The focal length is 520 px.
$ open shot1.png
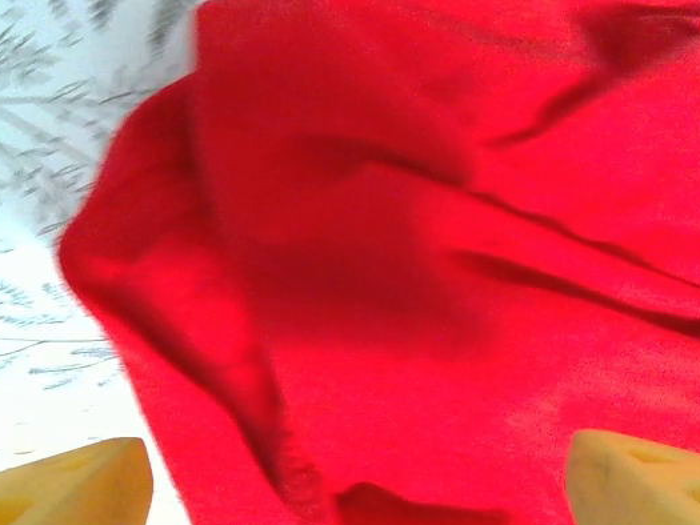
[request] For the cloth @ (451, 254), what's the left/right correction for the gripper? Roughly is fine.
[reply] right 3 centimetres
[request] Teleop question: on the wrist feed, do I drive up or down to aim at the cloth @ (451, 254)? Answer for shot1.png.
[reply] up
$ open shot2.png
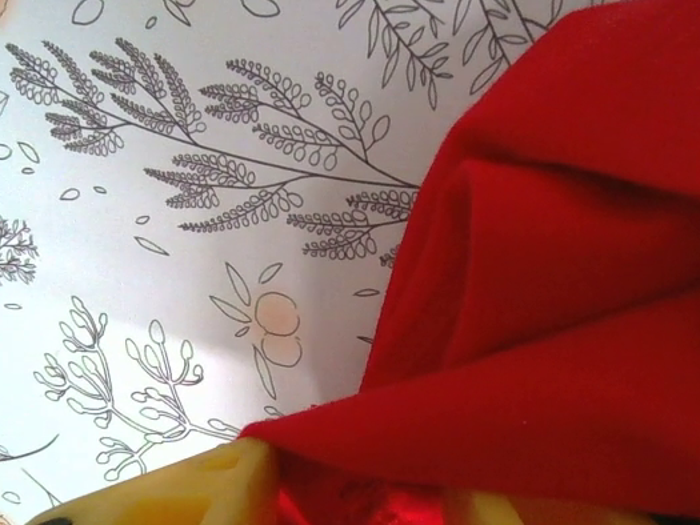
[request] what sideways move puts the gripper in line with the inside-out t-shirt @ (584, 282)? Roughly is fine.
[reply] right 3 centimetres
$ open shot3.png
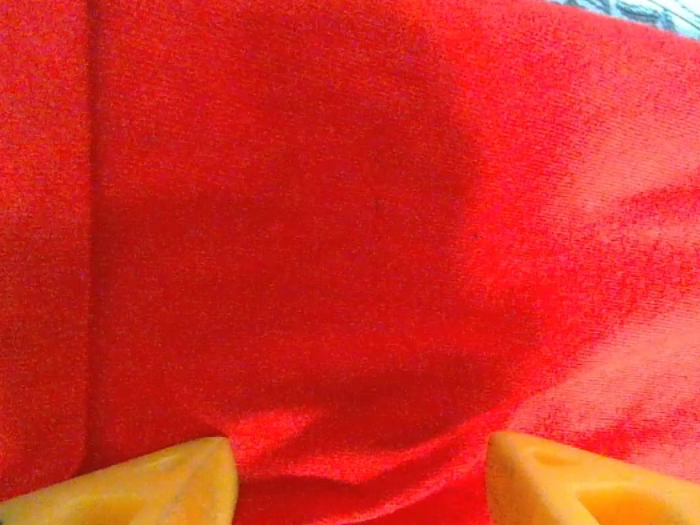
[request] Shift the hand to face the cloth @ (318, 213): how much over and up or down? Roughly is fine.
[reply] left 1 centimetre / up 4 centimetres
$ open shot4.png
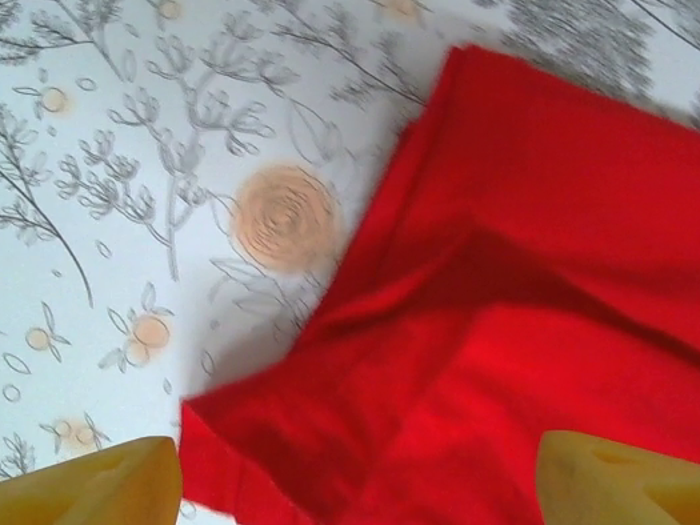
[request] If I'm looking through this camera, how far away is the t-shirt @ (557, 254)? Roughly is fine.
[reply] roughly 19 centimetres
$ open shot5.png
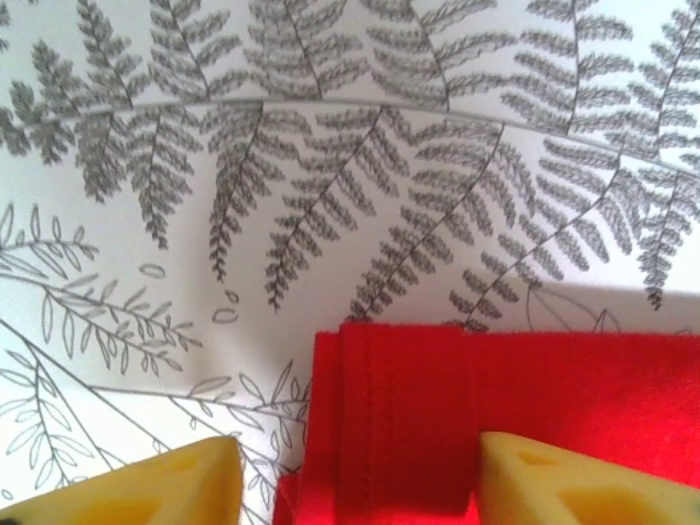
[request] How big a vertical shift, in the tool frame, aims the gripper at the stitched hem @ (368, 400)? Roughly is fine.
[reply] up 1 centimetre
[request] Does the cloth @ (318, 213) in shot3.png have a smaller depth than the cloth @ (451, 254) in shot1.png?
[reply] yes
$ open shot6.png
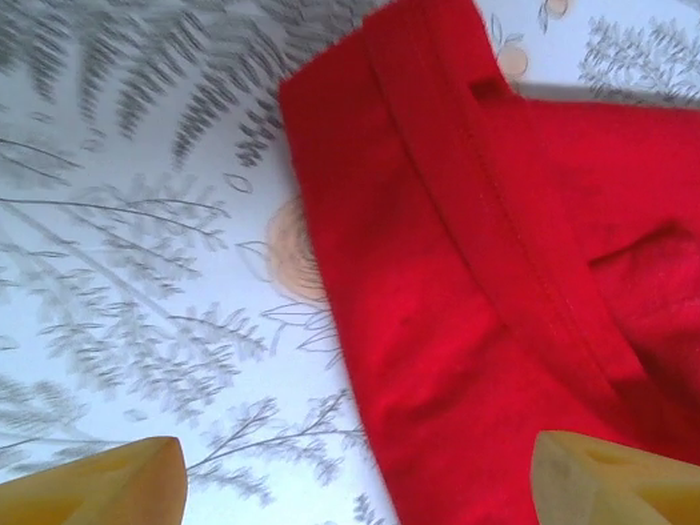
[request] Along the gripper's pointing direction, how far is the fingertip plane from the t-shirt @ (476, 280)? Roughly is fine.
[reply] roughly 8 centimetres
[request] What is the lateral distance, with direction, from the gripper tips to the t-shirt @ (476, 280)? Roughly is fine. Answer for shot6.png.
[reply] right 4 centimetres
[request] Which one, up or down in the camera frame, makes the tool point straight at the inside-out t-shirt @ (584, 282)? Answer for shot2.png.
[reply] up
